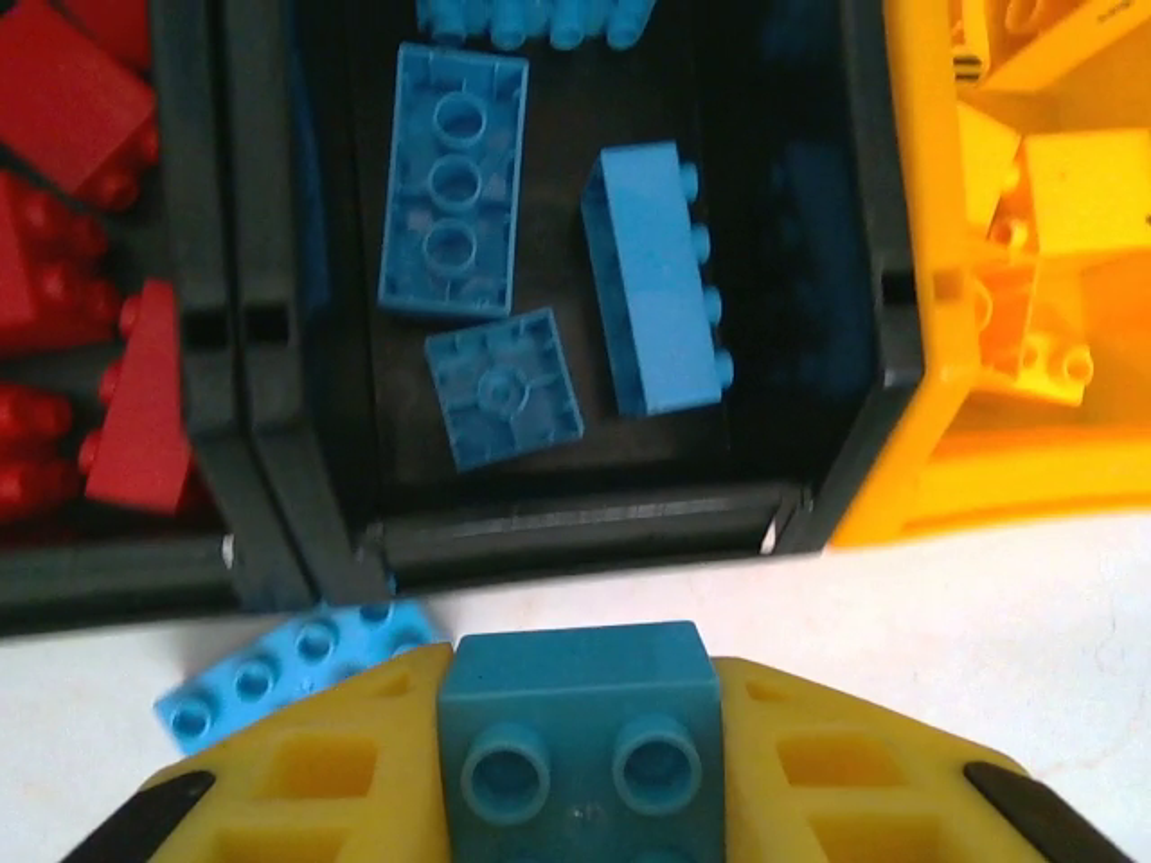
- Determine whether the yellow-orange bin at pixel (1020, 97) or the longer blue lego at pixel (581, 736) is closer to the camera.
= longer blue lego
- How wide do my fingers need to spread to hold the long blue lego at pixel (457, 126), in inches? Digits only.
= 1.2
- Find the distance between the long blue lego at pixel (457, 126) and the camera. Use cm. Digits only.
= 17.5
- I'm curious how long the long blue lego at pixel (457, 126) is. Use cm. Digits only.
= 6.5
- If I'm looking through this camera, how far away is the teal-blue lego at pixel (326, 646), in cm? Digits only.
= 17.0
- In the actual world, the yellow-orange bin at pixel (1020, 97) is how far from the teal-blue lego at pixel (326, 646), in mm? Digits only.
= 260
